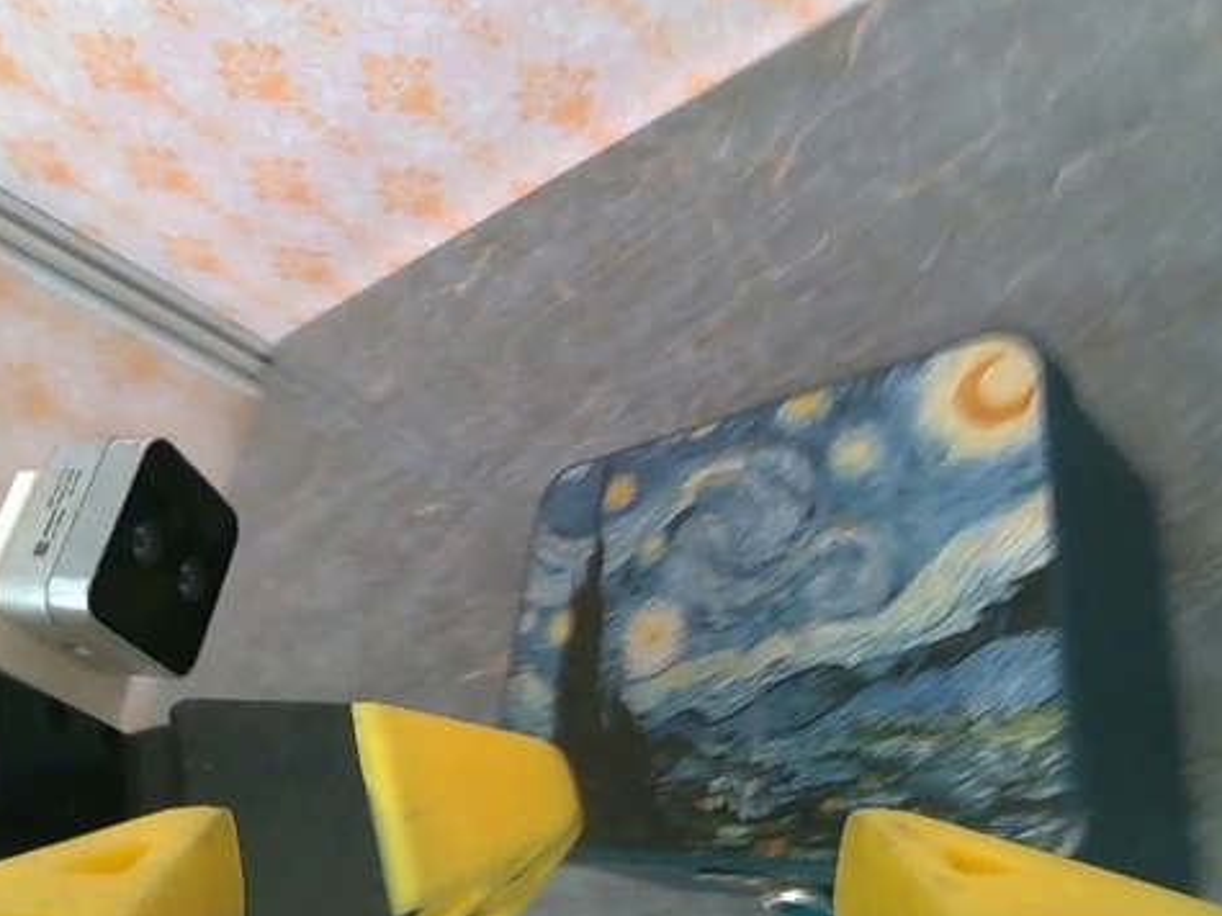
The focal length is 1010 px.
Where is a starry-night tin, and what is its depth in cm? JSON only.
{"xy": [873, 590], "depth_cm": 24.0}
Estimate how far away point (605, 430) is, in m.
0.47
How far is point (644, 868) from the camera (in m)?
0.26
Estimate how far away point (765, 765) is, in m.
0.24
